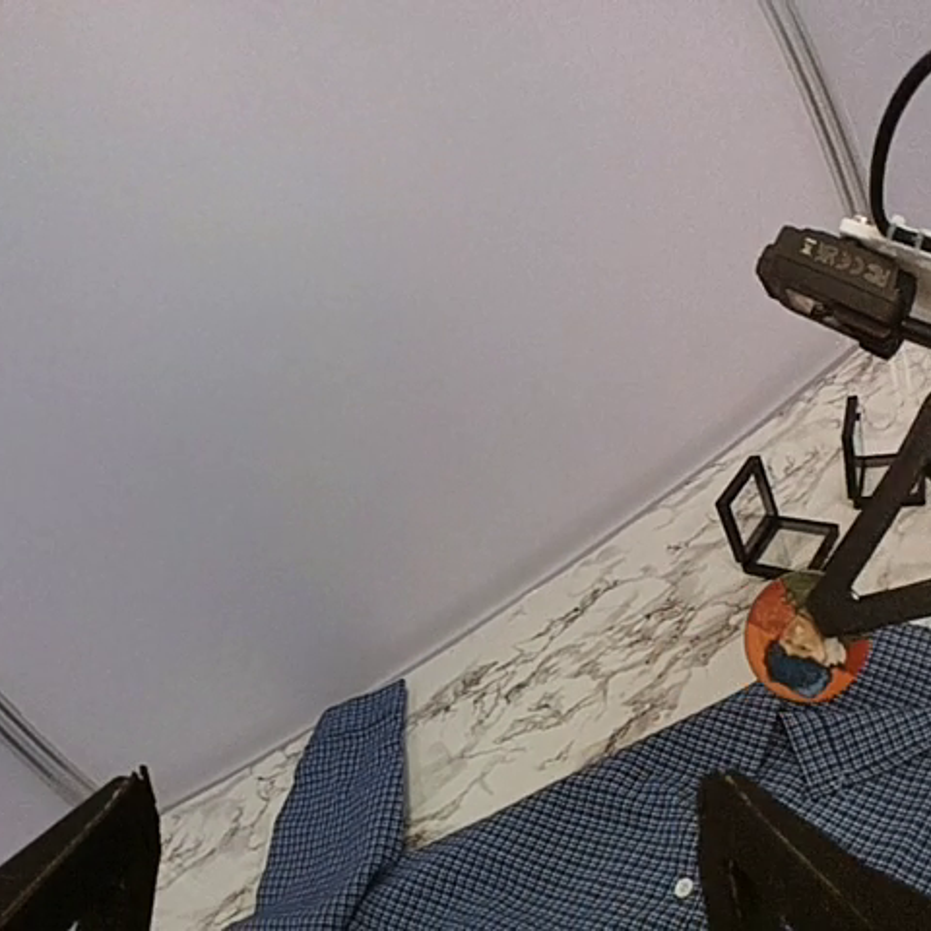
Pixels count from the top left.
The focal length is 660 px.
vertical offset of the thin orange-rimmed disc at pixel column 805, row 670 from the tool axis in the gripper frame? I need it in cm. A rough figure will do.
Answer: Down 4 cm.
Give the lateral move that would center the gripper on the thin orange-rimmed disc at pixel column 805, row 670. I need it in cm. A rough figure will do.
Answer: Right 12 cm.
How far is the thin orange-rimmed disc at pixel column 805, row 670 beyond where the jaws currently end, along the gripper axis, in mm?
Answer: Roughly 69 mm.
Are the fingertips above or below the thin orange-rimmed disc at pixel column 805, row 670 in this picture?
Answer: Below.
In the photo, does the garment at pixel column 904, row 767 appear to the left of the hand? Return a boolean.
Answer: False
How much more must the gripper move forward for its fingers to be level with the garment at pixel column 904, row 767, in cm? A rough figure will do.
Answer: Roughly 14 cm.
